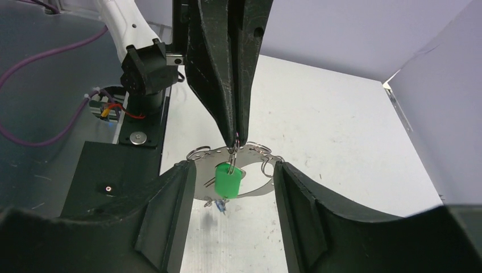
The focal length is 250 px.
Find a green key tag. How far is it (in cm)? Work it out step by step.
Position in the image: (226, 181)
Endpoints: (214, 177), (240, 183)
Size in the image = √((240 - 214)² + (183 - 177)²) = 27 px
Physical size ≈ 1.9 cm
Depth = focal length · physical size / size in the image = 250 · 1.9 / 27 = 17.6 cm
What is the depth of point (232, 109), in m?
0.175
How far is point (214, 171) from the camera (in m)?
0.185
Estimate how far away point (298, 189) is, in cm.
9.7
